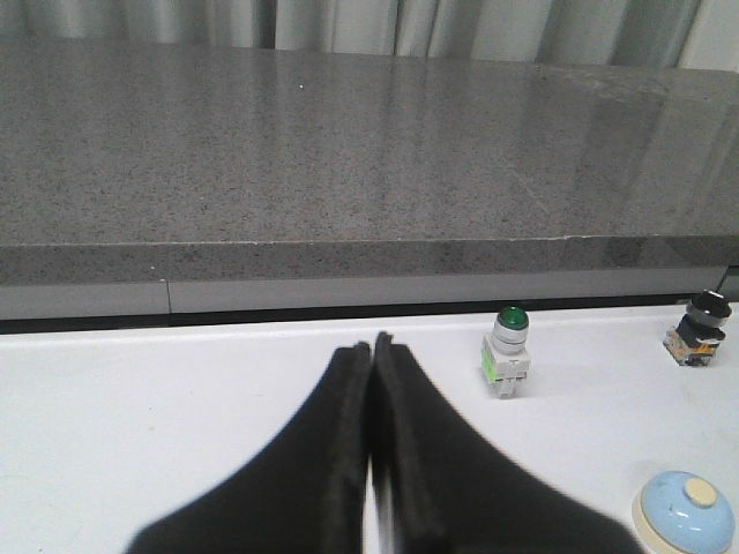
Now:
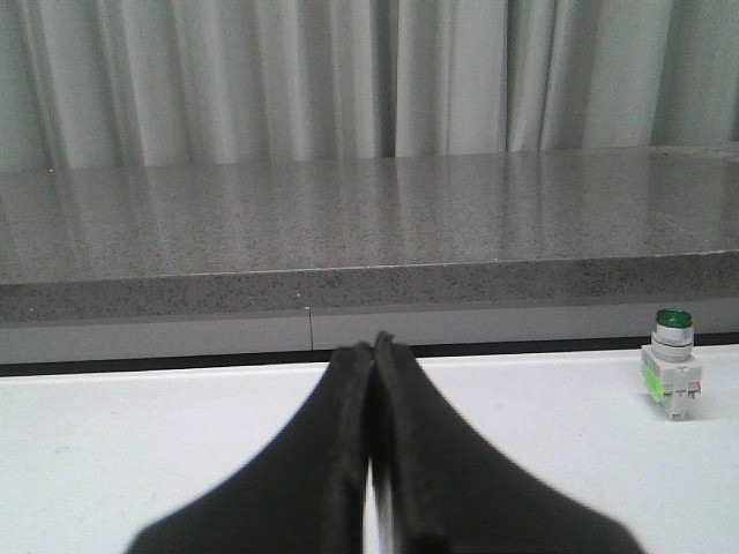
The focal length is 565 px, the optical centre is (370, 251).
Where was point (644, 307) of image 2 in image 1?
[493, 277]
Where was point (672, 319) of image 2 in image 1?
[512, 320]
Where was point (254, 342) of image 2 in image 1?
[105, 308]
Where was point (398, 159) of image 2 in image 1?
[278, 54]
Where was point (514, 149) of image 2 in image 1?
[402, 52]
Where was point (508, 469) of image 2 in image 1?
on the gripper
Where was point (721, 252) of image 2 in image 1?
[566, 237]
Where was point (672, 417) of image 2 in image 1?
[501, 395]
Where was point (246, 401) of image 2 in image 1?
[96, 380]
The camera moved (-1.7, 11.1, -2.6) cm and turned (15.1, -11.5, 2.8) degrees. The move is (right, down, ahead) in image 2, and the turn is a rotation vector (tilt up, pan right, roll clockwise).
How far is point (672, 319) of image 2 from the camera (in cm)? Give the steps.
In image 1: (512, 320)
Lens distortion: small
Without the rotation = (512, 320) rotated by (-15.1, 11.5, -2.8) degrees = (665, 481)
Shift in y = 481 - 319 = 162 px
Pixels from centre = 481 - 251 = 230 px
Depth = (focal length × move down - pixels from centre × move ahead) / shift = (565 × 11.1 - 230 × (-2.6)) / 162 = (6271.5 - (-598)) / 162 = 6869.5 / 162 = 42.4 cm
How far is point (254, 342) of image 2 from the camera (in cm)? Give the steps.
In image 1: (105, 308)
Lens distortion: small
Without the rotation = (105, 308) rotated by (-15.1, 11.5, -2.8) degrees = (228, 467)
Shift in y = 467 - 342 = 125 px
Pixels from centre = 467 - 251 = 216 px
Depth = (focal length × move down - pixels from centre × move ahead) / shift = (565 × 11.1 - 216 × (-2.6)) / 125 = (6271.5 - (-561.6)) / 125 = 6833.1 / 125 = 54.7 cm
